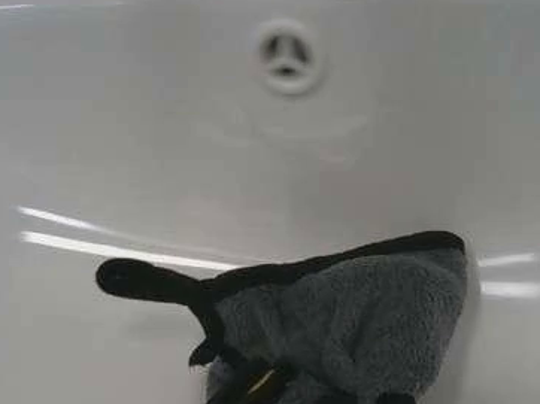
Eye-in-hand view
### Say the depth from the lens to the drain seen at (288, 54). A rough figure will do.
Approx. 22 cm

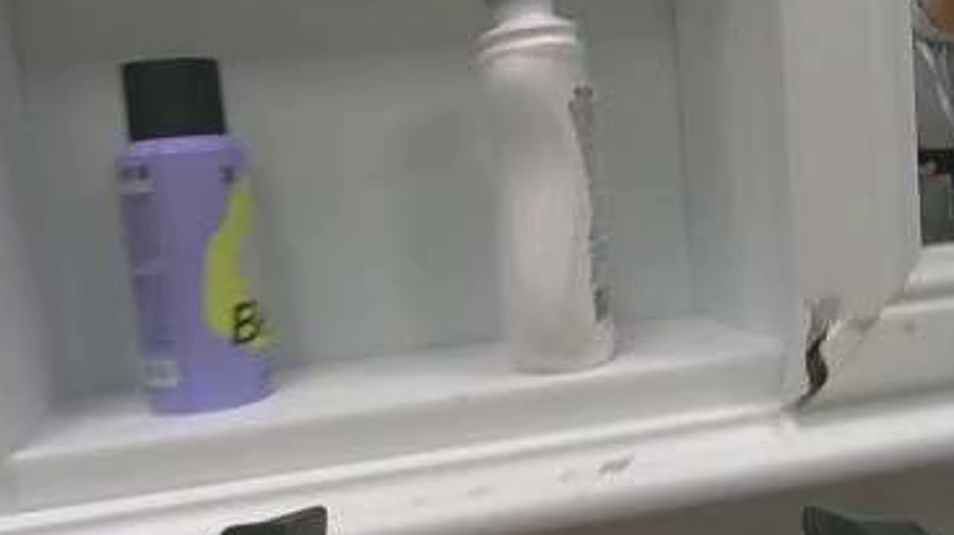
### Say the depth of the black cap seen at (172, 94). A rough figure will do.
Approx. 34 cm

